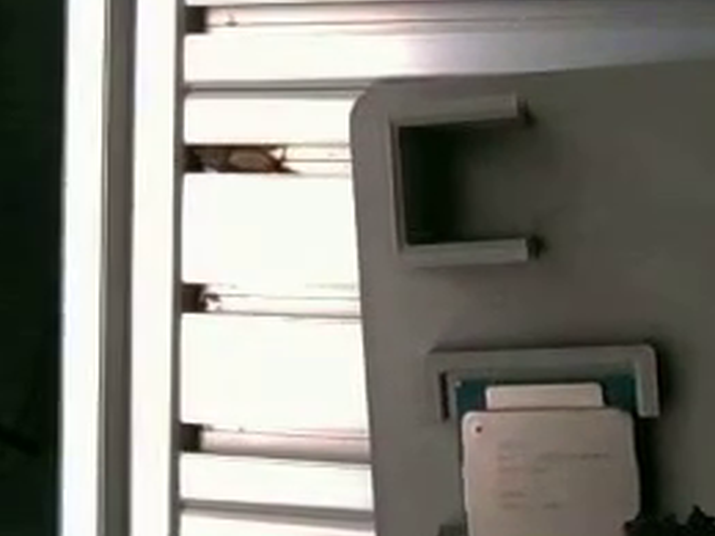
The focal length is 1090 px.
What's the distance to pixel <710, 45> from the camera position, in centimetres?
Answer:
28.2cm.
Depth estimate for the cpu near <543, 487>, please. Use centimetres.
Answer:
That's 27.6cm.
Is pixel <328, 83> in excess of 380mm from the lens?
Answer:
no
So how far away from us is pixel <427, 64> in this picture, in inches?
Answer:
It's 11.7in away.
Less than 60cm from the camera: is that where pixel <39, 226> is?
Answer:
no
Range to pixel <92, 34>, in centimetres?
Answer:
About 31.0cm from the camera.
